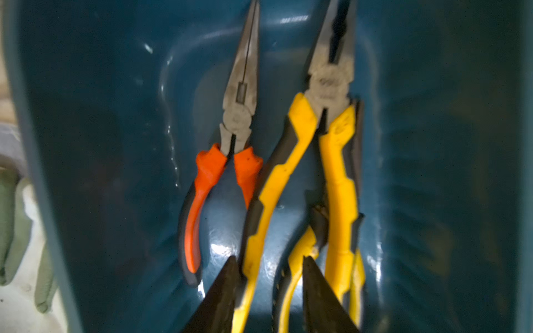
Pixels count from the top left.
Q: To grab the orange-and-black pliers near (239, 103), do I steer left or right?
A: Left.
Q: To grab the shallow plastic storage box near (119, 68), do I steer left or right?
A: Left.
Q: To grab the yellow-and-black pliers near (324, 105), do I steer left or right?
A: Right.
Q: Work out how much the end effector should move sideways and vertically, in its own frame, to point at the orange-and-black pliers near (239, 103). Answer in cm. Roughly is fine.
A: 2cm left and 7cm up.
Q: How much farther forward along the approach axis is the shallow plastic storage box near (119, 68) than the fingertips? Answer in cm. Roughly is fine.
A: 4cm.
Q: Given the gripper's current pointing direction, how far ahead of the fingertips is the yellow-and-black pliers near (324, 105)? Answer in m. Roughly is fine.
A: 0.03m.
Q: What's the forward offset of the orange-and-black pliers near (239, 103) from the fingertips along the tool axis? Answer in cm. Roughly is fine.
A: 4cm.
